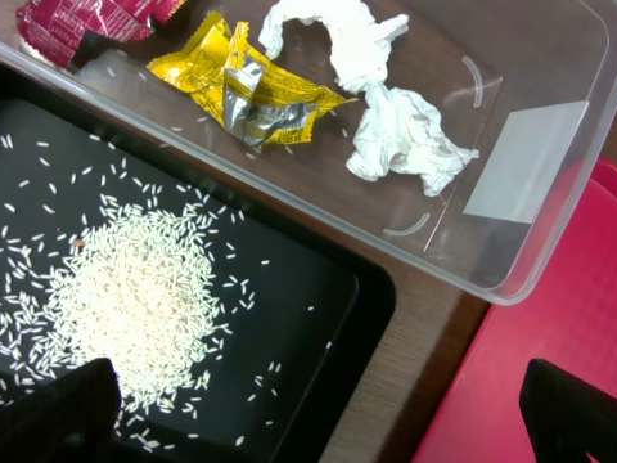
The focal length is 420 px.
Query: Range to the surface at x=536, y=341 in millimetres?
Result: 342
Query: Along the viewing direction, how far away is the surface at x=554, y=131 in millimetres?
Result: 248
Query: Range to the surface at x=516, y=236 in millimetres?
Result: 233
